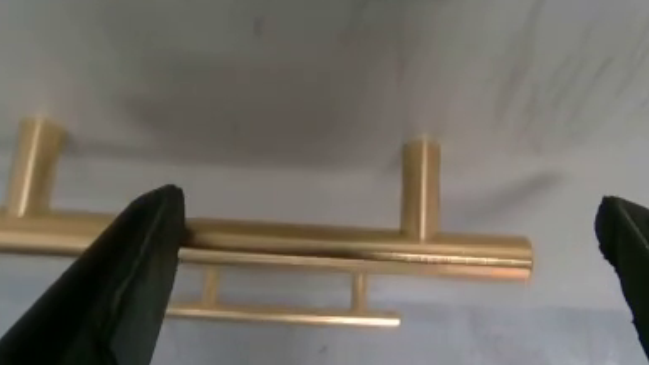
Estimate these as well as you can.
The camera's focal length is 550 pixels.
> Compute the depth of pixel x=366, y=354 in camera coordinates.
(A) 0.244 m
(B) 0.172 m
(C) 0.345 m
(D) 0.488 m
D
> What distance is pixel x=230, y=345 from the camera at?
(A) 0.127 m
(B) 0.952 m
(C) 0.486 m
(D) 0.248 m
C
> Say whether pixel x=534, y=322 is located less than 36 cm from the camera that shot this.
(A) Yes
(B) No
B
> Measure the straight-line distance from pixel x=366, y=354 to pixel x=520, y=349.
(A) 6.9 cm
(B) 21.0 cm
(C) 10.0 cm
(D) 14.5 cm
D
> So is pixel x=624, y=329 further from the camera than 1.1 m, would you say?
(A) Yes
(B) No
B
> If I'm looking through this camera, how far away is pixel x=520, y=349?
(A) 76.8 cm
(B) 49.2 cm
B
